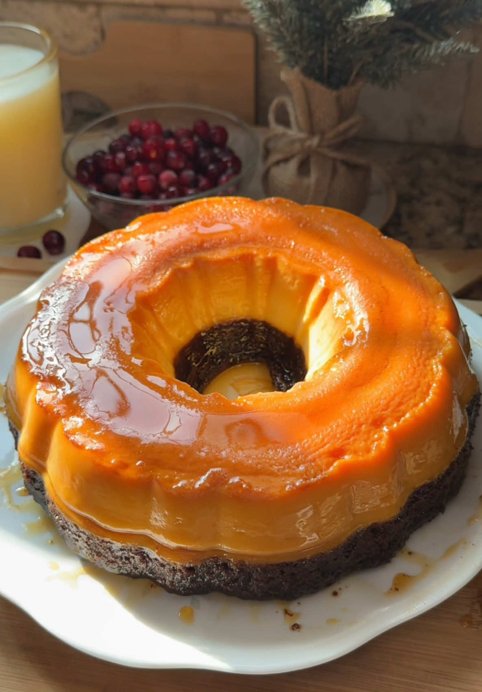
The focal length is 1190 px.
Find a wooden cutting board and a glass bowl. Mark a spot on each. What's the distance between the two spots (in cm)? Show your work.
Wooden cutting board: at (167, 66), depth: about 97.2 cm
Glass bowl: at (169, 121), depth: about 93.6 cm
Gap across the image: about 5.2 cm
Depth gap = 97.2 - 93.6 = 3.6 cm
Total distance = sqrt(gap across the image^2 + depth gap^2) = sqrt(5.2^2 + 3.6^2) = 6.3 cm
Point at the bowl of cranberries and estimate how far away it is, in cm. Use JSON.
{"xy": [158, 159], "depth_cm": 86.6}
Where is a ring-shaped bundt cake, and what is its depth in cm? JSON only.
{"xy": [252, 447], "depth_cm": 62.5}
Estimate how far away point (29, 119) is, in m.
0.85
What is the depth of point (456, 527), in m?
0.66
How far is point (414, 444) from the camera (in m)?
0.64
